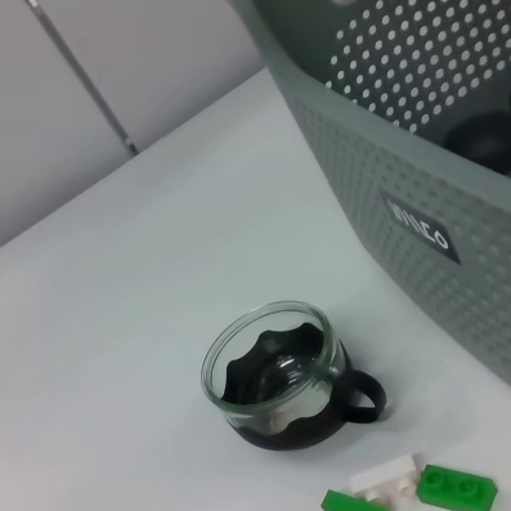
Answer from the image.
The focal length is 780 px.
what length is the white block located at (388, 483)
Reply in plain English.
Tip to tip, the white block located at (388, 483) measures about 3.1 centimeters.
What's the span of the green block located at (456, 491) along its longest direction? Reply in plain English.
Tip to tip, the green block located at (456, 491) measures about 3.2 centimeters.
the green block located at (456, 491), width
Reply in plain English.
The green block located at (456, 491) is approximately 1.7 centimeters in width.
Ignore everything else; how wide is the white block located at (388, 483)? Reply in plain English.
The real width of the white block located at (388, 483) is roughly 1.7 centimeters.
